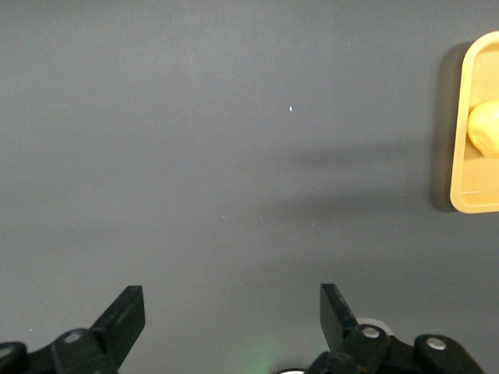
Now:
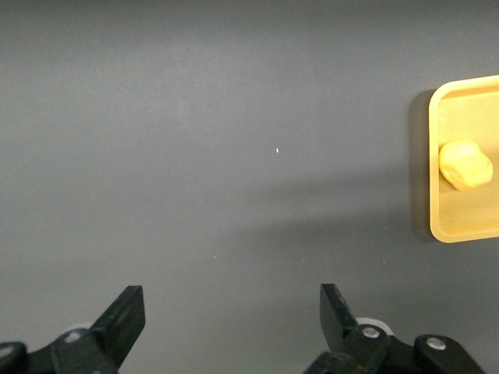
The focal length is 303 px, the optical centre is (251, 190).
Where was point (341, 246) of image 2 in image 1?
[353, 211]
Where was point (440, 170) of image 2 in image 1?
[467, 134]
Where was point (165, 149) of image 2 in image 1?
[175, 105]
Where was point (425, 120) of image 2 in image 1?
[456, 78]
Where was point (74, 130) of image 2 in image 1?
[83, 83]
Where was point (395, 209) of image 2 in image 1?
[414, 176]
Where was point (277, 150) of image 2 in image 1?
[290, 109]
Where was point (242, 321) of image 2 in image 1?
[250, 279]
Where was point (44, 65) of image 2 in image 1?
[50, 11]
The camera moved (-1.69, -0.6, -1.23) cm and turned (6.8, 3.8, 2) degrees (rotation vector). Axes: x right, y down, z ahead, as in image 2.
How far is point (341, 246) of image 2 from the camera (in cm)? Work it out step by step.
In image 1: (353, 211)
Lens distortion: small
Without the rotation = (353, 211) rotated by (-6.8, -3.8, -2) degrees = (334, 244)
Disparity in x = 334 - 341 = -7 px, too small to triangulate
Depth ≈ 53.9 cm
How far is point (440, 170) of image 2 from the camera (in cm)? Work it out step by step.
In image 1: (467, 134)
Lens distortion: small
Without the rotation = (467, 134) rotated by (-6.8, -3.8, -2) degrees = (434, 165)
Disparity in x = 434 - 440 = -6 px, too small to triangulate
Depth ≈ 48.8 cm
